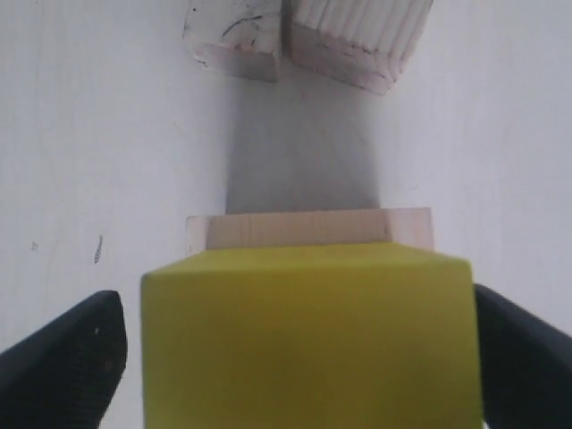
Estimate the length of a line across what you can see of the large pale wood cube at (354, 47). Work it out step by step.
True size ≈ 5.5 cm
Endpoints: (291, 47), (414, 47)
Apparent size = 414 - 291 = 123 px
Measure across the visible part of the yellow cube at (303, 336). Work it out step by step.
True size ≈ 5.9 cm
Endpoints: (142, 336), (476, 336)
Apparent size = 476 - 142 = 334 px
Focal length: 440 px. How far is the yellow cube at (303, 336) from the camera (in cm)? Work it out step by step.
Distance = focal length · true size / apparent size = 440 · 5.9 / 334 = 7.8 cm
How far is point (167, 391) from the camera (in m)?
0.077
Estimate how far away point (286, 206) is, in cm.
22.2
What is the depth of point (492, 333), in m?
0.100
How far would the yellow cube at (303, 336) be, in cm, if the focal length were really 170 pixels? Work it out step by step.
Distance = focal length · true size / apparent size = 170 · 5.9 / 334 = 3.0 cm
